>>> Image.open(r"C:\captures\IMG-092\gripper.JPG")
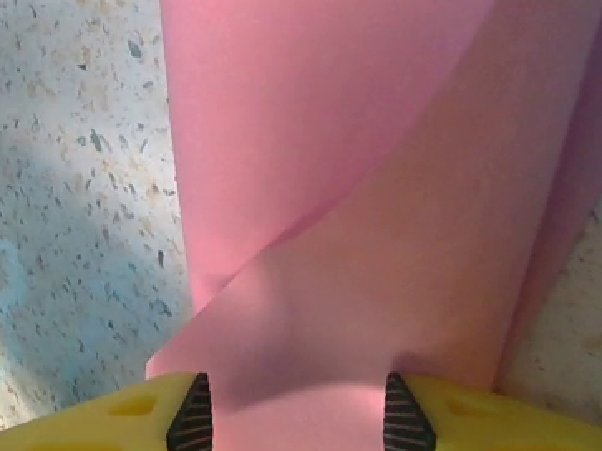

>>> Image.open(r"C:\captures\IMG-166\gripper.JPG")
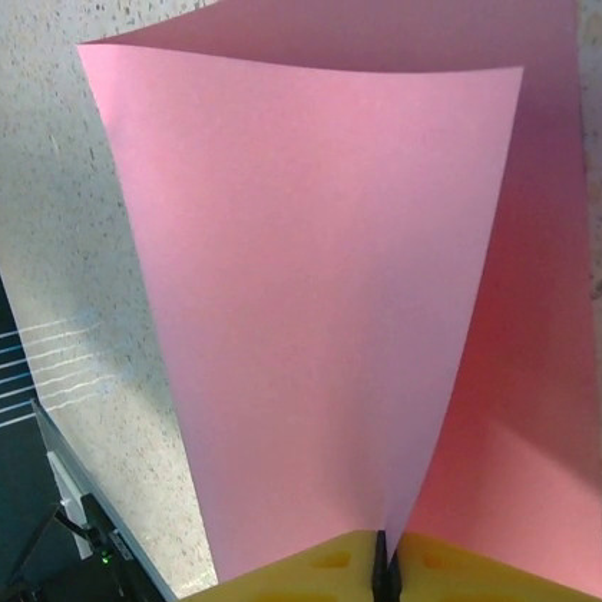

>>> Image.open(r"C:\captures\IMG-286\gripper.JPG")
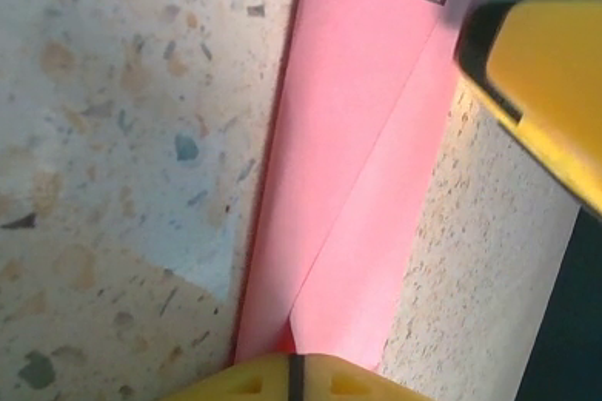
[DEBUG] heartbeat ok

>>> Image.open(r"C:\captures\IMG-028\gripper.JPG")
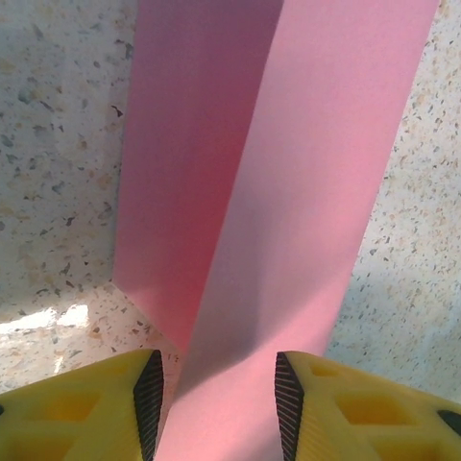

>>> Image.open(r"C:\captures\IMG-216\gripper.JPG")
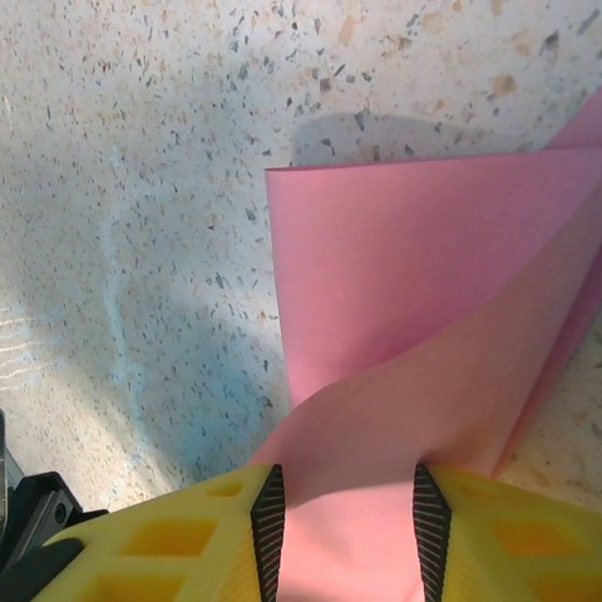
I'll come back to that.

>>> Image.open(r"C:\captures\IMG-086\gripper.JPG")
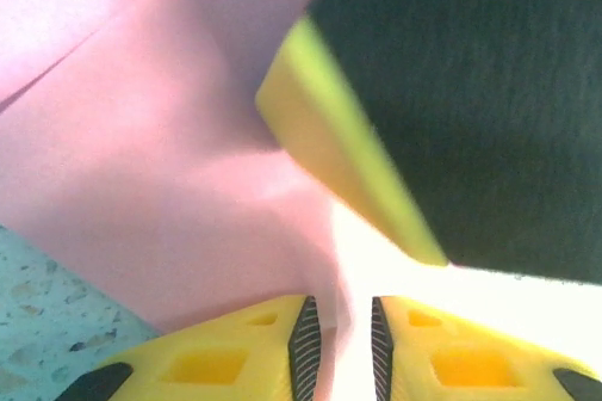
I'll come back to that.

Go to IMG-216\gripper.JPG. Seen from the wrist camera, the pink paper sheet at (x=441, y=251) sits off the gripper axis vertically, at 1.6 inches up.
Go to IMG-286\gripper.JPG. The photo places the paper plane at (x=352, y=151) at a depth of 3.8 inches.
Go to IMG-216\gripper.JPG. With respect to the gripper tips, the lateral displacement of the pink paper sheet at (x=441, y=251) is 0.6 inches to the right.
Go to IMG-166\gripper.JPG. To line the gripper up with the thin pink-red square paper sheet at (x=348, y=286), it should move 0.3 inches to the left and 1.4 inches up.
